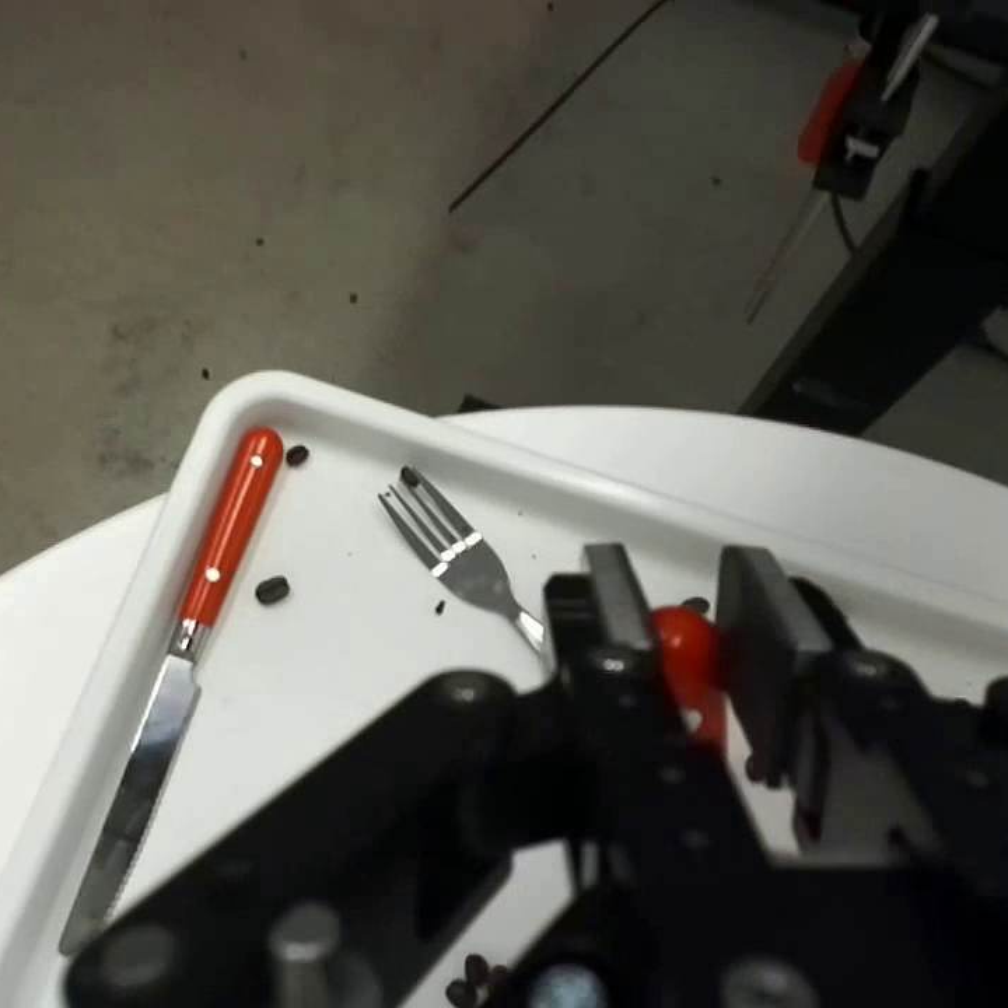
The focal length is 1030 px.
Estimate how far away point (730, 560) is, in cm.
16.5
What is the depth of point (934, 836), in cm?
9.3
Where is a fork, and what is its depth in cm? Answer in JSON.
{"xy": [450, 548], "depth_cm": 43.0}
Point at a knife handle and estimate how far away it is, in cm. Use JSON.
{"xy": [263, 450], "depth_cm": 42.3}
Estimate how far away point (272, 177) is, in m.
1.359
